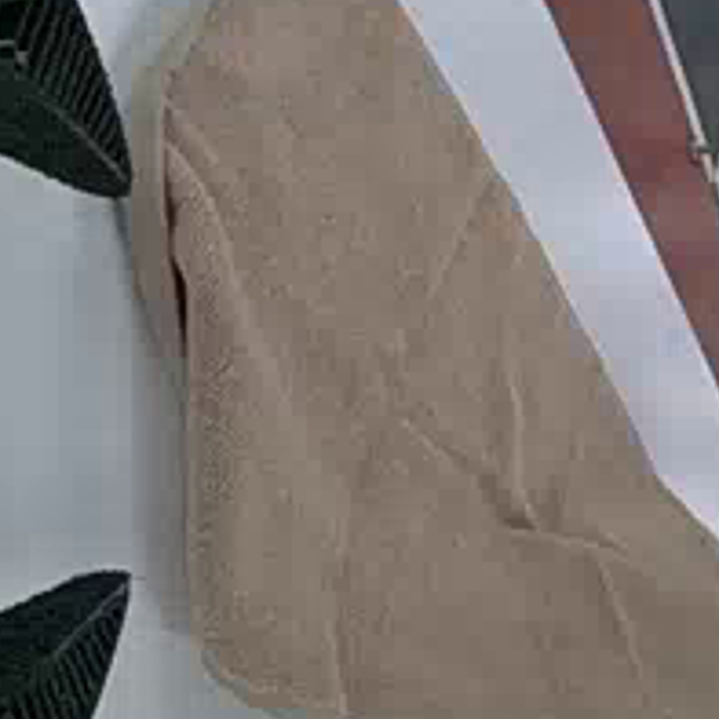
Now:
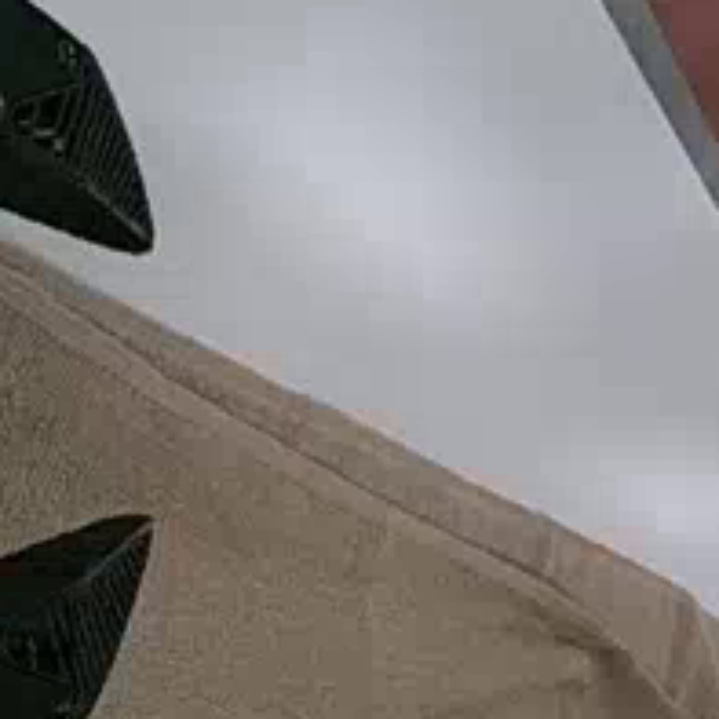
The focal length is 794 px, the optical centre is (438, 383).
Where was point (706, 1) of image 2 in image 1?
[608, 53]
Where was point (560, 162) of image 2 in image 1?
[489, 101]
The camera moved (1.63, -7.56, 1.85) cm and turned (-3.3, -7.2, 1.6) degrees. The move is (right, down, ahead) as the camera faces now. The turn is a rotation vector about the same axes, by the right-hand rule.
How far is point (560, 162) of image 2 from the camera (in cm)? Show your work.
Match in image 1: (489, 101)
Lens distortion: small
Corrected for the turn = (489, 101) rotated by (3.3, 7.2, -1.6) degrees = (584, 41)
Parallax in y = 41 - 162 = -121 px
Pixels from centre = 41 - 383 = -342 px
Depth = (focal length · move down - pixels from centre · move ahead) / parallax = (794 · (-7.56) - (-342) · 1.85) / (-121) = (-6002.64 - (-632.7)) / (-121) = -5369.94 / (-121) = 44.4 cm
